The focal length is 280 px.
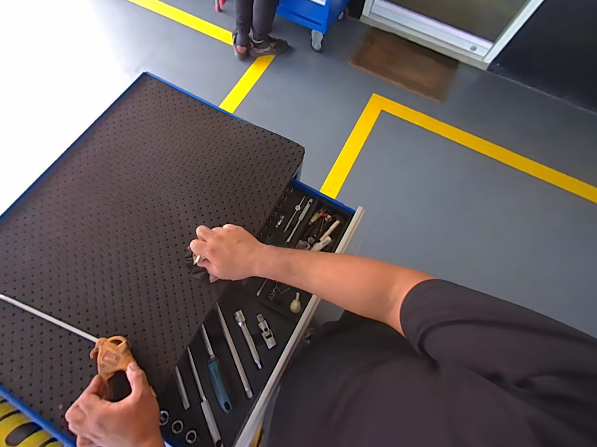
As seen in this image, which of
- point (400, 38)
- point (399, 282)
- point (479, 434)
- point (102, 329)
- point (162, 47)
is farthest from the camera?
point (400, 38)

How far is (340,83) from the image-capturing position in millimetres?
2018

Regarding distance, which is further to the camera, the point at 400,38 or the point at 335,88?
the point at 400,38

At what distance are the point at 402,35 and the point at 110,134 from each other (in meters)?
2.381

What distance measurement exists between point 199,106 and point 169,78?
5.269 feet

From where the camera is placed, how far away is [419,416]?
0.759 feet

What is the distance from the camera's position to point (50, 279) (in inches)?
20.37

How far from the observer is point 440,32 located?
2136 millimetres

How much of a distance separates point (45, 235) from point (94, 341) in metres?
0.246

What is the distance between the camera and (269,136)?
63.2 cm

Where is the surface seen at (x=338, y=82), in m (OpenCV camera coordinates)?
(0.289, -1.029, 2.027)

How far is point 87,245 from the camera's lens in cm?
54.6

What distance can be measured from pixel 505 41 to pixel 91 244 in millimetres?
2516

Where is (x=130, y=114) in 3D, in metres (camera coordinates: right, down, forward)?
(-0.404, -0.261, 0.647)

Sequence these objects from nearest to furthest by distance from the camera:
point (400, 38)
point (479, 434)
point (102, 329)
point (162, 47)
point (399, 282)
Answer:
point (479, 434) < point (399, 282) < point (102, 329) < point (162, 47) < point (400, 38)

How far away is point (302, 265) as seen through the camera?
0.453 metres

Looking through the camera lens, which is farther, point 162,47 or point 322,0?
point 162,47

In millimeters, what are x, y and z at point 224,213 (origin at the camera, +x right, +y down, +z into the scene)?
(-157, -21, 579)

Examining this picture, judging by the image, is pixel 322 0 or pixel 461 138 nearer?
pixel 322 0

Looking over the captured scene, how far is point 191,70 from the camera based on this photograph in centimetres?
197.2

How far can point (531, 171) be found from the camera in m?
2.039

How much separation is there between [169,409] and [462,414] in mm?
534

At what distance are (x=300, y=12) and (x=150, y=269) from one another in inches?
79.17
